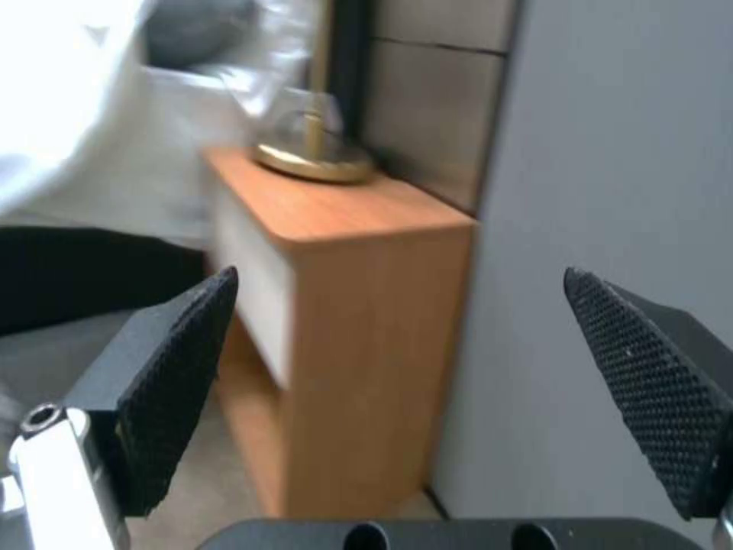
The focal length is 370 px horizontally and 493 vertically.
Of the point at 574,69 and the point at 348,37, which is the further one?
the point at 348,37

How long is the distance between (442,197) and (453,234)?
0.105 m

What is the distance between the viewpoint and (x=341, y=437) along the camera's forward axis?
58.7 cm

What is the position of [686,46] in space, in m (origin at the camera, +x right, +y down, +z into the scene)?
(0.324, -0.173, 0.371)

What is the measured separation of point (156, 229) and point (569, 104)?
70.5cm

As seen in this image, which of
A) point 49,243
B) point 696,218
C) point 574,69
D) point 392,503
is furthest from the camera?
point 392,503

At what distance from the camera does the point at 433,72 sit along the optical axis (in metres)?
0.662

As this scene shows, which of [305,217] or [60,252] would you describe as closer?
[305,217]

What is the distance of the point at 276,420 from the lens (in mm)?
759

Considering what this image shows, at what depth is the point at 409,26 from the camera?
2.280ft

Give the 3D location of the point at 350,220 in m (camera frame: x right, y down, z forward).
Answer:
(-0.023, -0.055, 0.512)

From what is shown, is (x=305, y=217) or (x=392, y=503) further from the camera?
(x=392, y=503)

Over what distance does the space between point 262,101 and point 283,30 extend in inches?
5.23

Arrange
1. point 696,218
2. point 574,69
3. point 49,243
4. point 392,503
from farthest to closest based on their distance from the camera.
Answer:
point 392,503
point 49,243
point 574,69
point 696,218

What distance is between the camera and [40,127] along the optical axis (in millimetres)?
511

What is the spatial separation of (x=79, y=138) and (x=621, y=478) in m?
0.804

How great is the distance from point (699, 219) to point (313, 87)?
1.860ft

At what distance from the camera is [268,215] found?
1.555 ft

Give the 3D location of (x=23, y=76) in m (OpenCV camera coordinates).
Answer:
(-0.480, -0.208, 0.517)

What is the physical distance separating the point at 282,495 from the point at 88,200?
48.3cm

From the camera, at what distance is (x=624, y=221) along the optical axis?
435mm

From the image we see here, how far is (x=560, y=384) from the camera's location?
52.3 centimetres

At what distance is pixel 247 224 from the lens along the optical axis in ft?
1.795
